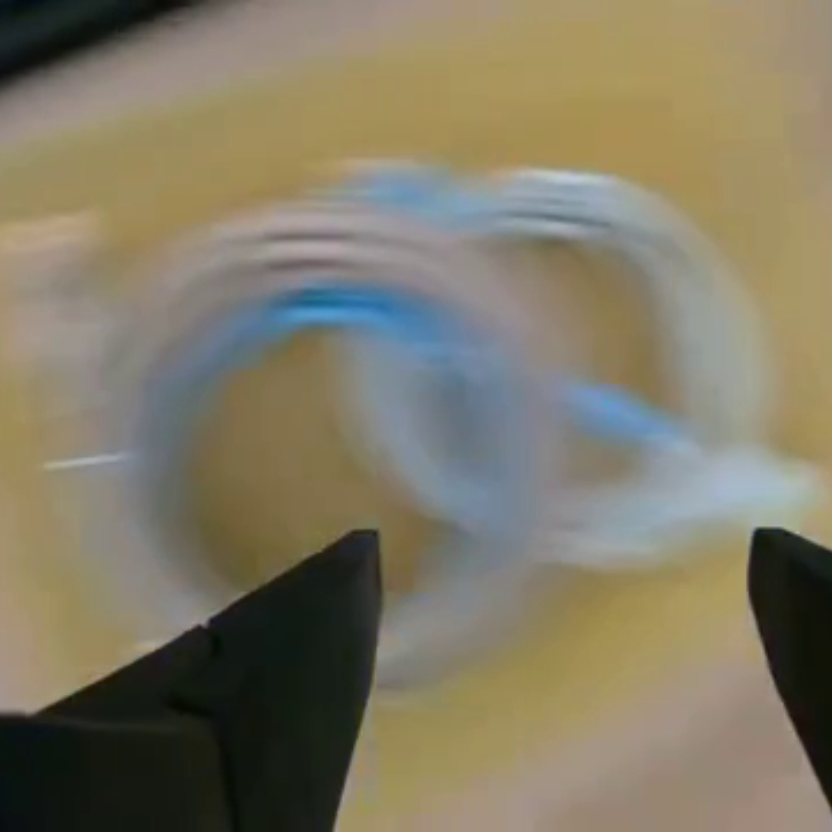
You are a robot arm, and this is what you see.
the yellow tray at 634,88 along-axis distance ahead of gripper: 19.1 centimetres.
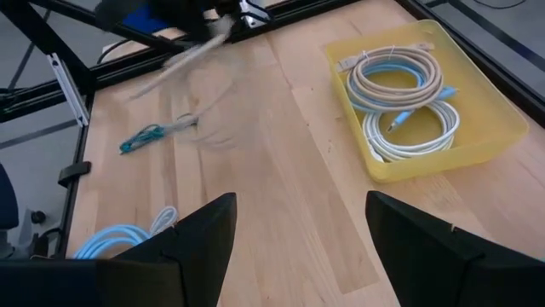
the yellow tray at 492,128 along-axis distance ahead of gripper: 27.4 centimetres.
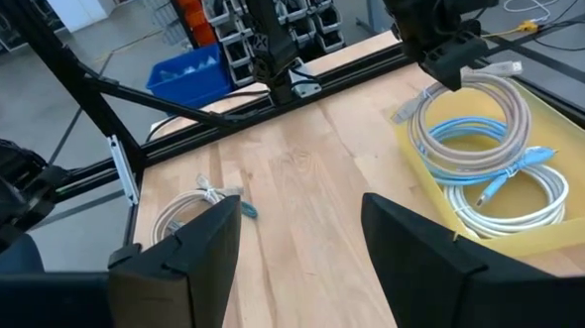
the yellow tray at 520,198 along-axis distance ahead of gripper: 27.3 centimetres.
